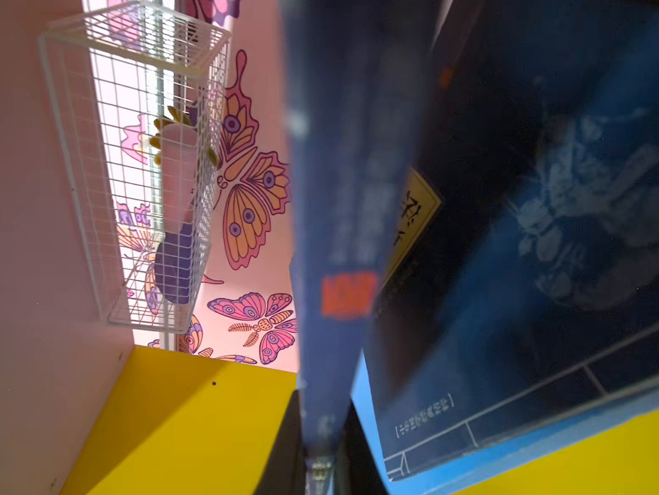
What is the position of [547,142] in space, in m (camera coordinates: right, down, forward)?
(0.067, -0.030, 0.090)

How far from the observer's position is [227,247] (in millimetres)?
483

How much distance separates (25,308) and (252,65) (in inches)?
11.64

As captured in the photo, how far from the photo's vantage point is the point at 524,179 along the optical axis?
96 millimetres

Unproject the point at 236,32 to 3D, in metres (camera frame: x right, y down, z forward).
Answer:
(-0.102, -0.219, 0.304)

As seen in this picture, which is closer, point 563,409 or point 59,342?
point 563,409

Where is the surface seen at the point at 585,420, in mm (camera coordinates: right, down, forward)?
(75, 47, 88)

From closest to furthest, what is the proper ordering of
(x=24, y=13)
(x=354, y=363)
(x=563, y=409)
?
(x=354, y=363) < (x=563, y=409) < (x=24, y=13)

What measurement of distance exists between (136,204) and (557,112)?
0.50 m

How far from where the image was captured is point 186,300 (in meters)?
0.30

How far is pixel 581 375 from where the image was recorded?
82mm

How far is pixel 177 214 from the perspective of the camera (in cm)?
25.0

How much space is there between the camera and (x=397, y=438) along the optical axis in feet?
0.50

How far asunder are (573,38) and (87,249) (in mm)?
331

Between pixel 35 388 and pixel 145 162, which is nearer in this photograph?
pixel 35 388

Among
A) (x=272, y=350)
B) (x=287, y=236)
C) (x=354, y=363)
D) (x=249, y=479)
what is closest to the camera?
(x=354, y=363)

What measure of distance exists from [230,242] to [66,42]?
341 mm

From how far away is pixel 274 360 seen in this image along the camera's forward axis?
69.4 cm

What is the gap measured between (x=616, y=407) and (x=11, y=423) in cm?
34.1

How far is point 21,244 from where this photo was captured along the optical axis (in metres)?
0.17

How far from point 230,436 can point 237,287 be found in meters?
0.23

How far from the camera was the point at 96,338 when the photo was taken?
299 mm
